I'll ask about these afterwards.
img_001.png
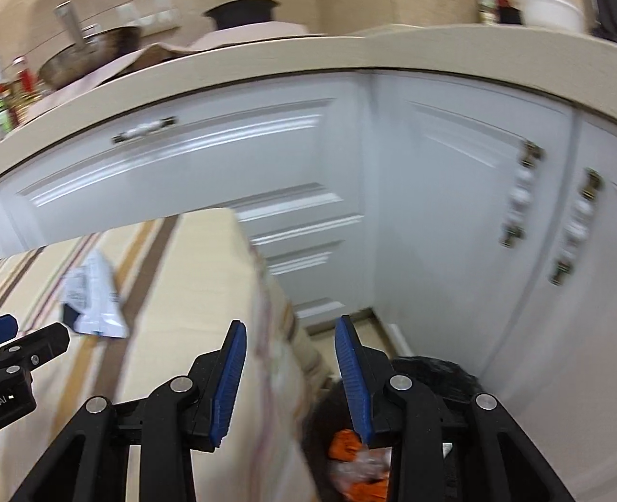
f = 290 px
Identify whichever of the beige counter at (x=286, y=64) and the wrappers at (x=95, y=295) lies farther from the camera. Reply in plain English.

The beige counter is the farther one.

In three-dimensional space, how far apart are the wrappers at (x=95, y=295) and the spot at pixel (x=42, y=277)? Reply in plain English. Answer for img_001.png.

Best guess: 7.8 inches.

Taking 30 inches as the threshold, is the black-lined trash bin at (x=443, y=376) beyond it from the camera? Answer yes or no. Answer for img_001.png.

No

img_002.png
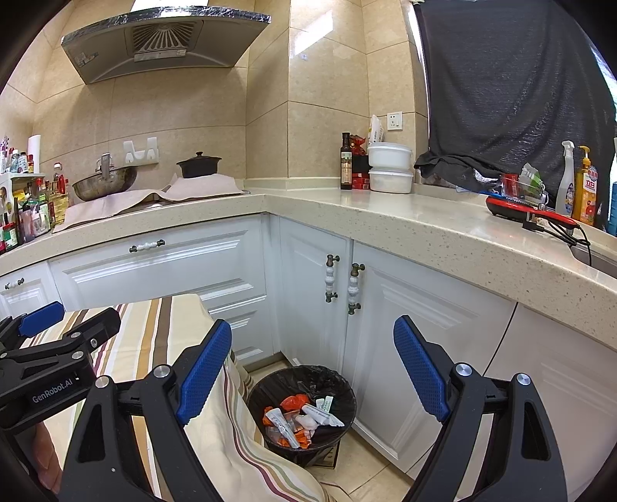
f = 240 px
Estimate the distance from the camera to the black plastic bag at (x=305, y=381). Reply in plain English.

That's 24.5 inches.

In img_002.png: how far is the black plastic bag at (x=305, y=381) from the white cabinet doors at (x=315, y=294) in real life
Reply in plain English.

About 10.2 inches, straight-line.

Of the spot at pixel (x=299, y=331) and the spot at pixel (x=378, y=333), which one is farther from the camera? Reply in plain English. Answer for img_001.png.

It would be the spot at pixel (x=378, y=333).

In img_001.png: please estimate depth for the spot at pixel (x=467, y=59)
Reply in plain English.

Maybe 9.2 inches.

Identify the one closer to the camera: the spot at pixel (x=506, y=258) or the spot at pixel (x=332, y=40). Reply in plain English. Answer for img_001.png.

The spot at pixel (x=506, y=258) is closest.

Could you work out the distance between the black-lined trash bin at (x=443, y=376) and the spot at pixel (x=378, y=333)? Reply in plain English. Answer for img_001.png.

Close to 18.3 inches.

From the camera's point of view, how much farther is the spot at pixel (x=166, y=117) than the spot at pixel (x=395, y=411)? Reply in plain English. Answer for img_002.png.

16.2 inches.

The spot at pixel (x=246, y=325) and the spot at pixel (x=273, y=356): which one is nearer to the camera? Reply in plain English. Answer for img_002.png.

The spot at pixel (x=246, y=325) sits closer.

